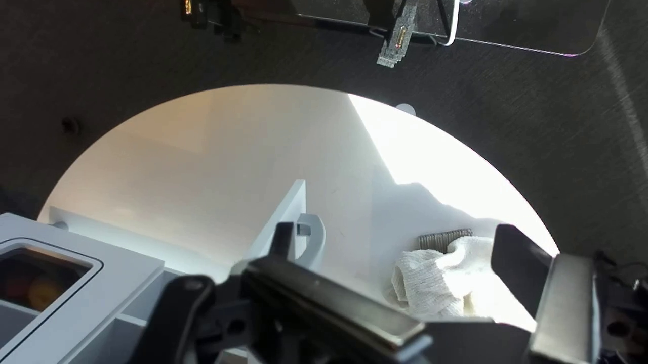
the depth at the spot at 354,197, in cm? Round it. Say it as you would aloud.
fifty-seven centimetres
depth check: the spot at 165,229 vs the spot at 147,70, which is farther
the spot at 147,70
What distance is the spot at 222,115 from the camera at, in cm? Round it. Say it as you would aloud.
fifty-five centimetres
The spot at 297,333 vs the spot at 15,43: is the first one farther from the camera?
no
Not the pixel distance, the real one: how far is the spot at 297,333 from the spot at 15,43, in cm? Round it. Say it as you would aloud.
one hundred seventy-two centimetres
